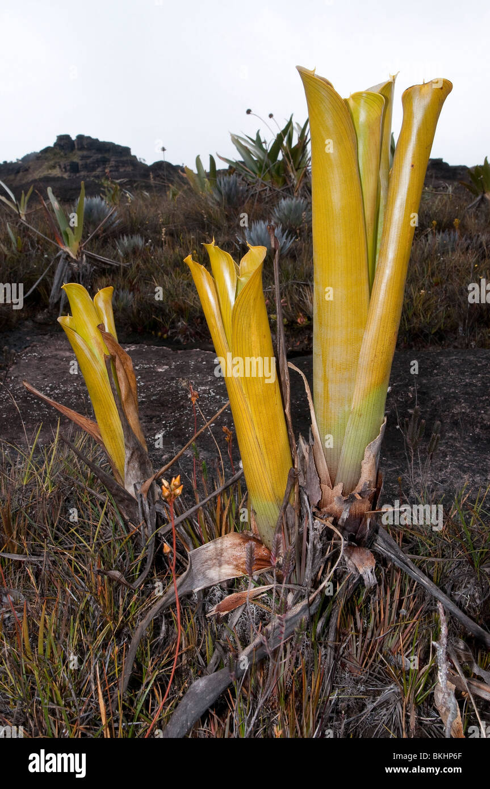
From the look of it, the point at column 323, row 504 is 73.7 cm from the camera.
The distance separating the small yellow bromeliad rosette seen at column 248, row 376 and the tubular yellow leaf seen at column 392, row 272 is roughly 17.2 cm.
From where the picture was taken, the tubular yellow leaf seen at column 392, row 272 is about 67.8 cm away.
Straight-line distance, the point at column 360, row 406 to the point at column 380, row 352: 5.7 cm.
The small yellow bromeliad rosette seen at column 248, row 376 is at a depth of 69.3 cm.
